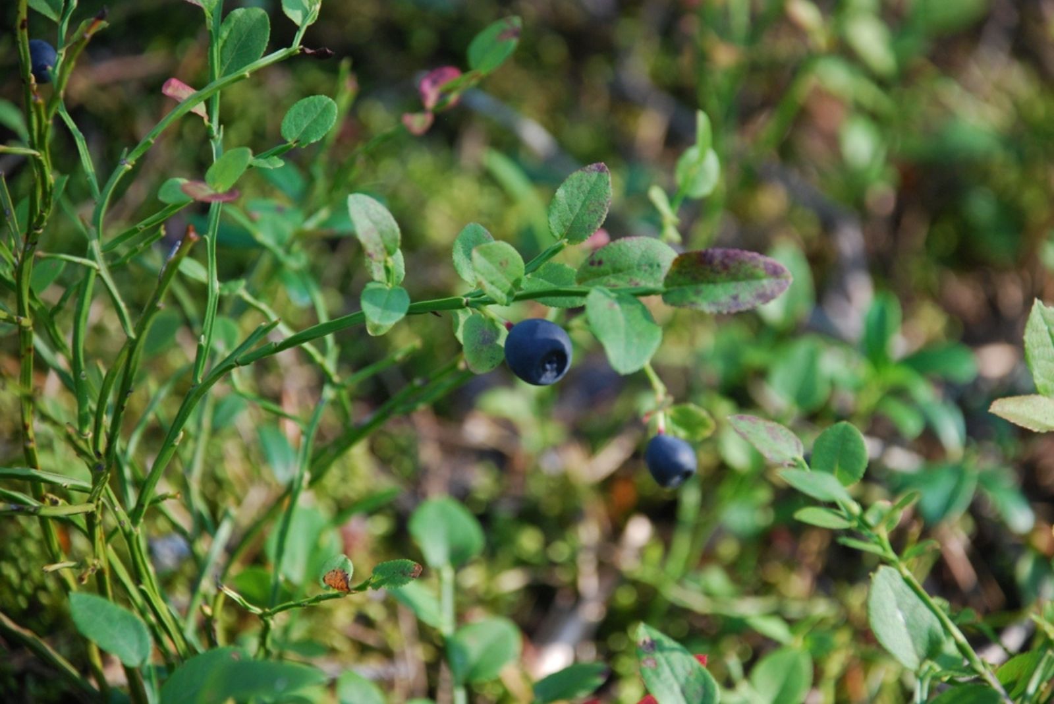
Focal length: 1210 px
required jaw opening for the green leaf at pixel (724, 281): 0.7 centimeters
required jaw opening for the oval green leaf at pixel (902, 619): 0.7 centimeters
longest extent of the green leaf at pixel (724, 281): 1.4 centimeters
